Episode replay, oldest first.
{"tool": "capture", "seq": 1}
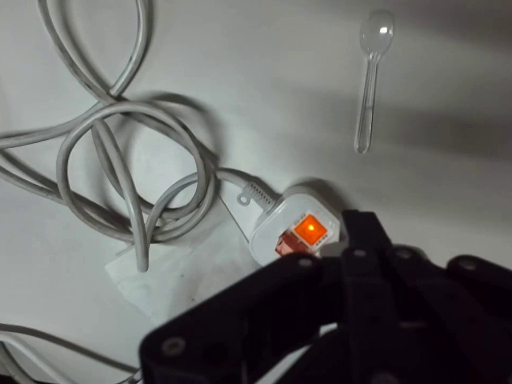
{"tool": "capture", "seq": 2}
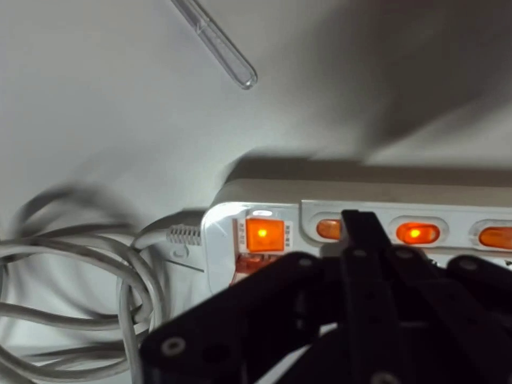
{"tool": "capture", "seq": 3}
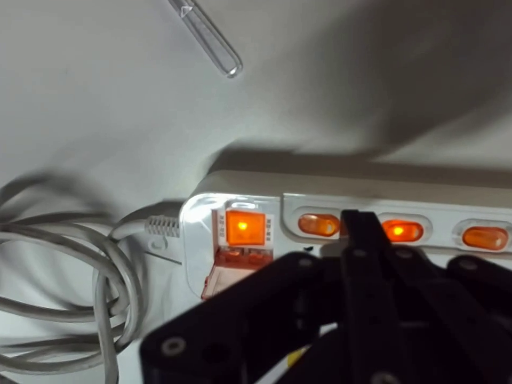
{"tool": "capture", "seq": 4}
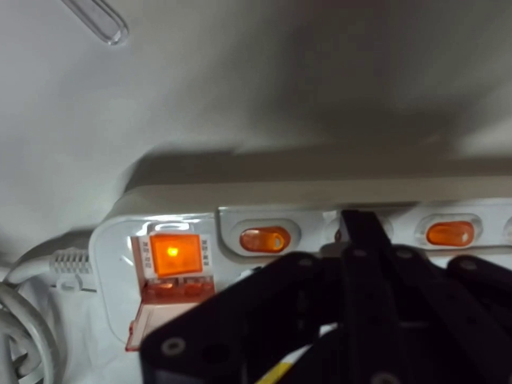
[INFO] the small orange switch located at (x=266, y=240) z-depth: 16.7 cm
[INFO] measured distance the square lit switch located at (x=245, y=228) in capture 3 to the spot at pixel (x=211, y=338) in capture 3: 12.4 cm
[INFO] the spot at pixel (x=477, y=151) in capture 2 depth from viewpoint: 21.4 cm
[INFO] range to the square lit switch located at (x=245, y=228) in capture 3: 21.2 cm
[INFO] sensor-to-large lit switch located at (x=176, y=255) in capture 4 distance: 16.9 cm
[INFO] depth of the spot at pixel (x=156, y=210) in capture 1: 36.3 cm
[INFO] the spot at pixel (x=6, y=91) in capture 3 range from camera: 24.6 cm
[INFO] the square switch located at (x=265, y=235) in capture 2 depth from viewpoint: 21.7 cm
